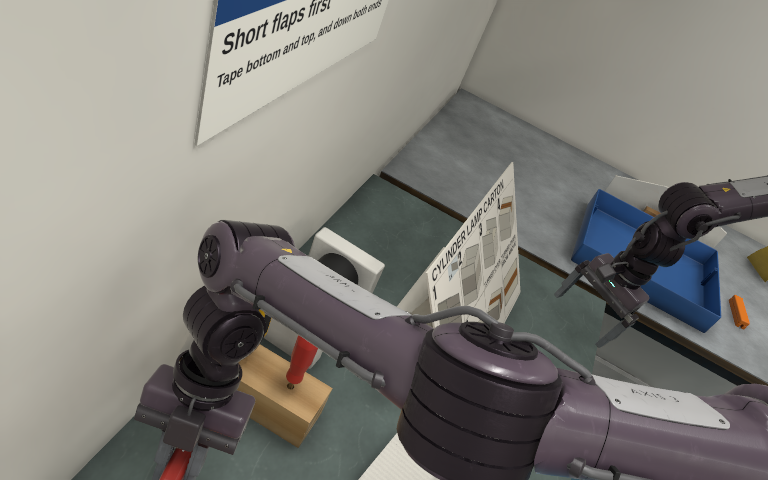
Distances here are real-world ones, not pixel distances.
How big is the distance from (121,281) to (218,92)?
8.52 inches

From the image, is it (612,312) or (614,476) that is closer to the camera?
(614,476)

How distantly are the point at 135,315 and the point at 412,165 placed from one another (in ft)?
3.19

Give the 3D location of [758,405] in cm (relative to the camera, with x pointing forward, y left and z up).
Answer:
(43.1, -26.7, -11.8)

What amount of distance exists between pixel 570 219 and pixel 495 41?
0.64 m

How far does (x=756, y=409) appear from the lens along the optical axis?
1.406 ft

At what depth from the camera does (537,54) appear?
6.053 feet

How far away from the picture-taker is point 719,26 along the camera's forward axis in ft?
5.31

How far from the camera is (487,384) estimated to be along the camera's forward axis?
35.6 centimetres

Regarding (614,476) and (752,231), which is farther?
(752,231)

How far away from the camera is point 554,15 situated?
1.77 meters

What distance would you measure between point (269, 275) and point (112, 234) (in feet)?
0.53

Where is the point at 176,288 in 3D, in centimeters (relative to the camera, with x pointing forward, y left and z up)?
(75.2, 25.8, -6.0)

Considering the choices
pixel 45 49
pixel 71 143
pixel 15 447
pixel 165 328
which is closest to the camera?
pixel 45 49

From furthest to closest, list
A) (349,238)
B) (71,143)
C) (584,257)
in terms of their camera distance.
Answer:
(584,257), (349,238), (71,143)

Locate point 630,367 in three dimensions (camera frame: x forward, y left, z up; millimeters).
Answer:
(2286, -932, -482)

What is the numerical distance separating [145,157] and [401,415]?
32.6 cm

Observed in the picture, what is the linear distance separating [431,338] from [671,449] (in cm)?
17.1

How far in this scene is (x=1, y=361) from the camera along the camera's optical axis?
19.81 inches

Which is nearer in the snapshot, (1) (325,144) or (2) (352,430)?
(2) (352,430)

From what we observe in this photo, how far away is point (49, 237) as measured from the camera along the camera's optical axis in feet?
1.56

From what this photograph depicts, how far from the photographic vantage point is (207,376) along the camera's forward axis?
0.61m

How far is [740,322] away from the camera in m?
1.47
